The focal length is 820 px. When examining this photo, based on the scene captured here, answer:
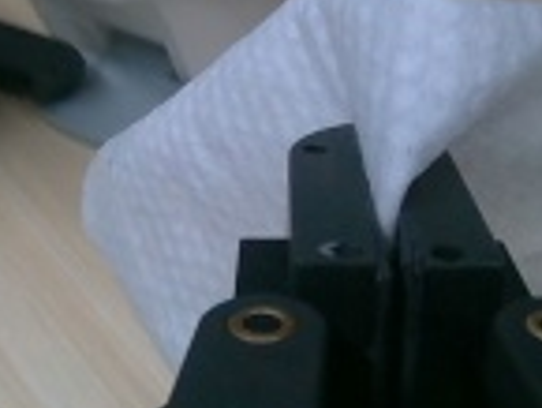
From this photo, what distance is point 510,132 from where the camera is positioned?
113 millimetres

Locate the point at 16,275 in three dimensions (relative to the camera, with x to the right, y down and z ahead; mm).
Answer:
(-94, 26, 306)

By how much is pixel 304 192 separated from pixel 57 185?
0.833 ft

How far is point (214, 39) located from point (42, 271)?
0.349 feet

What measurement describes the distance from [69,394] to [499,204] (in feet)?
0.623

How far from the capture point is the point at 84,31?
0.339 metres

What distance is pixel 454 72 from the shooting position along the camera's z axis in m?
0.097

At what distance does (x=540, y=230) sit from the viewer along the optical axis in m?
0.132

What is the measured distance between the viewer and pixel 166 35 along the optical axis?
299mm

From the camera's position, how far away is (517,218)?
0.130m

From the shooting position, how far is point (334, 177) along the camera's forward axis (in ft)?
0.304

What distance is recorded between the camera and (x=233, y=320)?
72mm

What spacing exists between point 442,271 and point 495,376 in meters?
0.010

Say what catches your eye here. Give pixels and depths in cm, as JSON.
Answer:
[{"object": "towel", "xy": [536, 132], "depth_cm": 11.4}]

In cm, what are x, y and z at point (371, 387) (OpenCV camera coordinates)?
(1.0, 1.8, 8.1)
